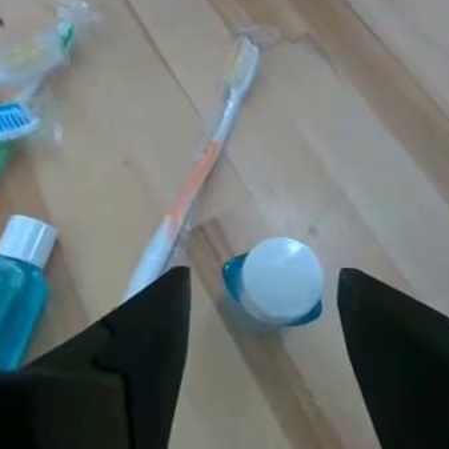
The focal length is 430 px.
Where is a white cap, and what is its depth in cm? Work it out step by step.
Location: (27, 241)
Edges: (3, 232), (51, 248)
Apparent size = sqrt((51 - 3)**2 + (248 - 232)**2) = 51 px
Physical size ~ 2.2 cm
Distance = focal length * physical size / apparent size = 430 * 2.2 / 51 = 18.5 cm
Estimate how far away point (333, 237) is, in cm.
21.5
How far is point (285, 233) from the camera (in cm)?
21.5
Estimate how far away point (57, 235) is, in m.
0.21
